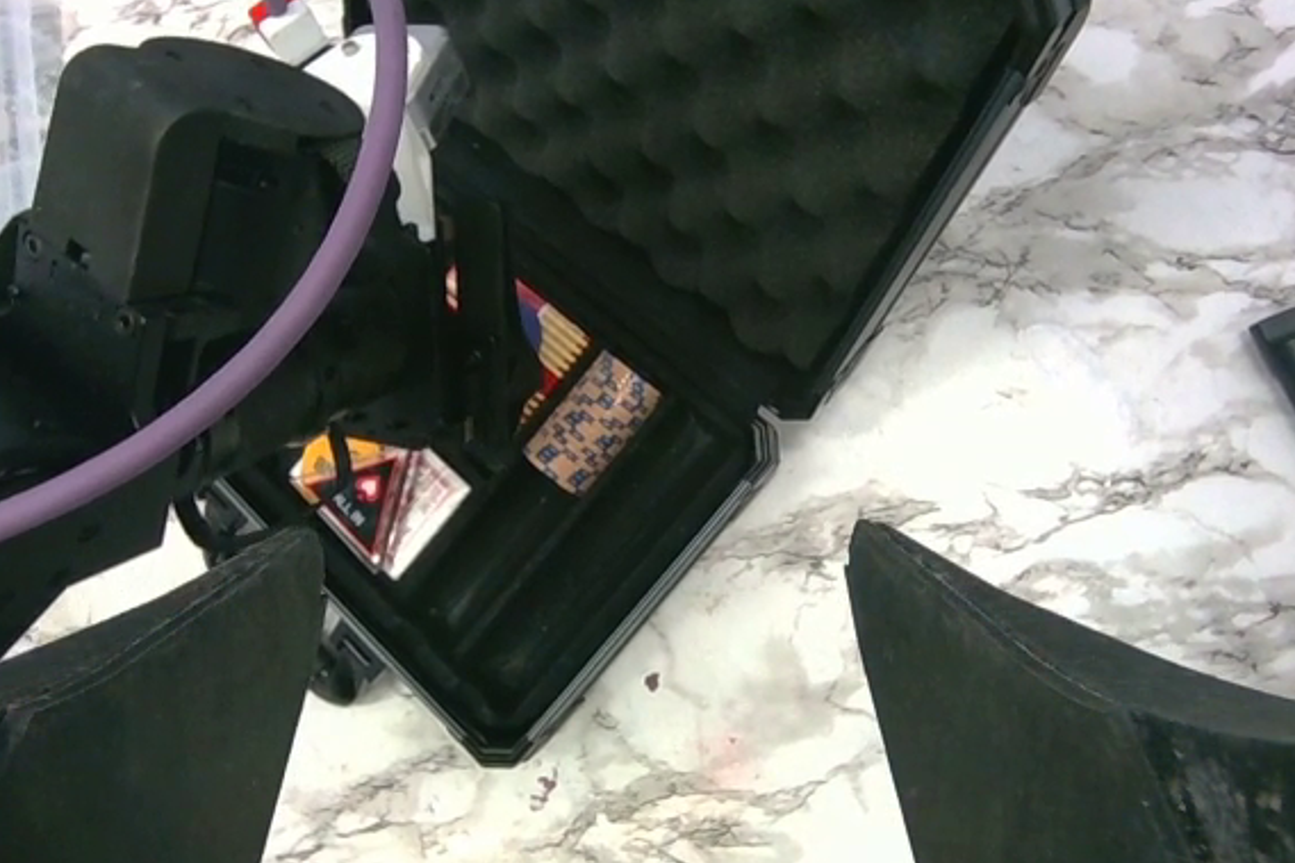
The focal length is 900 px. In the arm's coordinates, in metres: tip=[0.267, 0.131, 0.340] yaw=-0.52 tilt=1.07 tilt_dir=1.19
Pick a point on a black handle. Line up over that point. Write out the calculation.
Black handle: at (1291, 340)
Where the gripper would land: (772, 579)
Offset right in the picture ≈ 0.240 m
Offset up in the picture ≈ 0.102 m
Picture right, in the arm's axes = (cos(yaw), sin(yaw)) = (cos(-0.52), sin(-0.52)) = (0.868, -0.497)
Picture up, in the arm's axes = (-sin(yaw), cos(yaw)) = (0.497, 0.868)
Move = offset right × picture right + offset up × picture up = 0.240 × (0.868, -0.497) + 0.102 × (0.497, 0.868) = (0.259, -0.031) m
Target = tip + move = (0.267, 0.131) + (0.259, -0.031) = (0.526, 0.100) m
Length of the move = √(0.259² + (-0.031)²) = 0.261 m
Lined up before moving (within 0.02 m)? 0.261 ≥ 0.02, so no
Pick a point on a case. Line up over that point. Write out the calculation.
Case: at (745, 85)
Where the gripper would land: (772, 579)
Offset right in the picture ≈ 0.011 m (as if seen from straight overhead; perspective puts the point's pixel left of the landing spot)
Offset up in the picture ≈ 0.188 m
Picture right, in the arm's axes = (cos(yaw), sin(yaw)) = (cos(-0.52), sin(-0.52)) = (0.868, -0.497)
Picture up, in the arm's axes = (-sin(yaw), cos(yaw)) = (0.497, 0.868)
Move = offset right × picture right + offset up × picture up = 0.011 × (0.868, -0.497) + 0.188 × (0.497, 0.868) = (0.103, 0.158) m
Target = tip + move = (0.267, 0.131) + (0.103, 0.158) = (0.370, 0.289) m
Length of the move = √(0.103² + 0.158²) = 0.189 m
Lined up before moving (within 0.02 m)? 0.189 ≥ 0.02, so no
